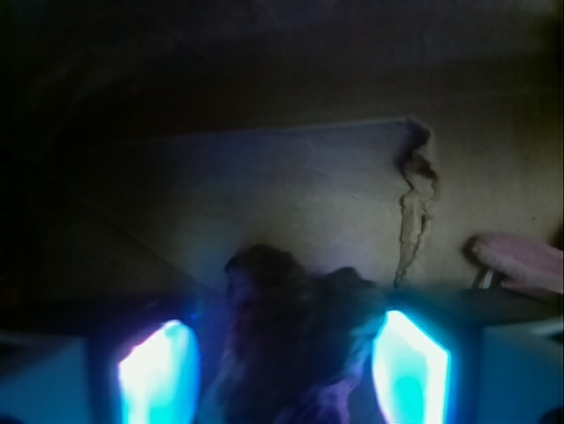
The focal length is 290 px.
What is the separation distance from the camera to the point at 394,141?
76 millimetres

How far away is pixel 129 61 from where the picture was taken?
7.4 centimetres

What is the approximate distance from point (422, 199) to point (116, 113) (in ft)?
0.28

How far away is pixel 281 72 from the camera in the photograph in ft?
0.24

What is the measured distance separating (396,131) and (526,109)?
4.0 cm

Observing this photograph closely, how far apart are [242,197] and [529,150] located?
8.2 cm

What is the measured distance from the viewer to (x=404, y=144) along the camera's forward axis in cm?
7.6

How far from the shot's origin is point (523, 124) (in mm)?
75

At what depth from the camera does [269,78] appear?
75 mm

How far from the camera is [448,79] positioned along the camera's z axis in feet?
0.25

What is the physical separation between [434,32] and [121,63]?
85 mm

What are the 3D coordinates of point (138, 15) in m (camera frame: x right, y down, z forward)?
(-0.035, -0.054, 0.073)

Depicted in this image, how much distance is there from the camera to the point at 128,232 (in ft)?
0.25

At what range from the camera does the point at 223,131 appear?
0.07 m

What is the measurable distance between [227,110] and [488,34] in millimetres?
77

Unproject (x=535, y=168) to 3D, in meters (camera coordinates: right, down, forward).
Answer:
(0.076, -0.014, 0.076)

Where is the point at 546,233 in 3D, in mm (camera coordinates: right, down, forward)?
(80, 5, 76)
